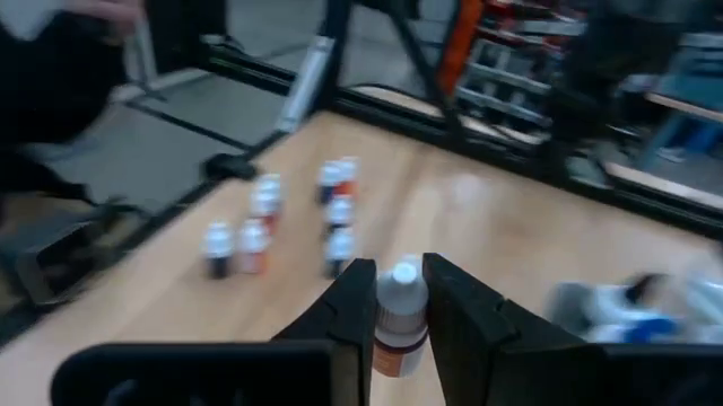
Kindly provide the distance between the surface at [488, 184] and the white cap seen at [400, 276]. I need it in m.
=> 0.441 m
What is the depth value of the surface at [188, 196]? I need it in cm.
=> 35.2 cm
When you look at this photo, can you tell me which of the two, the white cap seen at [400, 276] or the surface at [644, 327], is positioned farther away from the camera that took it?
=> the surface at [644, 327]
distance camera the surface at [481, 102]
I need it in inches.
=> 81.9 in
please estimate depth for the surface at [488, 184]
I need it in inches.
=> 19.6 in
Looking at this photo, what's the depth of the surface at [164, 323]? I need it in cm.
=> 24.4 cm
